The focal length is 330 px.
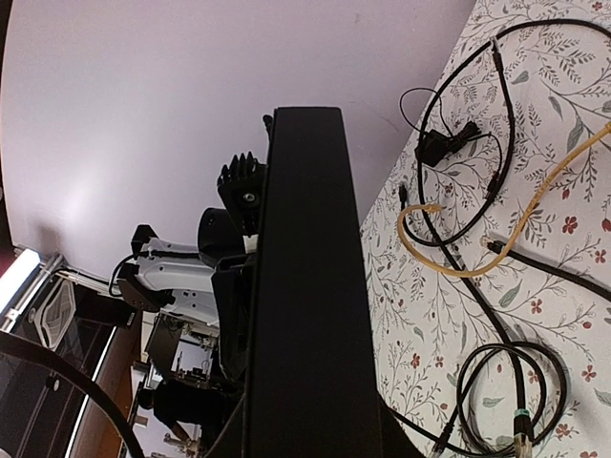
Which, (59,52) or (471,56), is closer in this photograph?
(471,56)

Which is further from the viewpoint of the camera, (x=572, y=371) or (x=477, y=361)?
(x=477, y=361)

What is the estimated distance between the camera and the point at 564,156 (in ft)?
0.80

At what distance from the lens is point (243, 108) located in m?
0.60

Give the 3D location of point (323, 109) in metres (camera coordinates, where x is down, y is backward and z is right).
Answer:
(-0.045, -0.120, 0.006)

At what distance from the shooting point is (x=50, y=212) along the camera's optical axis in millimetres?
683

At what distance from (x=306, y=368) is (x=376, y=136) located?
64.1 cm

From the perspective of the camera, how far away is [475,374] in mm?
275

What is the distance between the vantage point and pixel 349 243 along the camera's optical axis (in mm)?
80

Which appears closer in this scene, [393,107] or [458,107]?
[458,107]

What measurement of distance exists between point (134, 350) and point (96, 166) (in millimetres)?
5502

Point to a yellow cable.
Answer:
(520,229)

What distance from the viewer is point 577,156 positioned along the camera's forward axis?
22.9 centimetres

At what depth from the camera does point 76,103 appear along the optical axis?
1.799 feet

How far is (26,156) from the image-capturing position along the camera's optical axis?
0.59m

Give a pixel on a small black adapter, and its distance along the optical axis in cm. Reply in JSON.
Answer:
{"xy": [444, 143], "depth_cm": 43.0}

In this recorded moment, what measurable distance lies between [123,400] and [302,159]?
5439 millimetres

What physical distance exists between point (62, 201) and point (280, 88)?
0.61 meters

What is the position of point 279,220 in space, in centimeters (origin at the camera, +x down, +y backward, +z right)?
(-0.2, -8.5, -0.7)
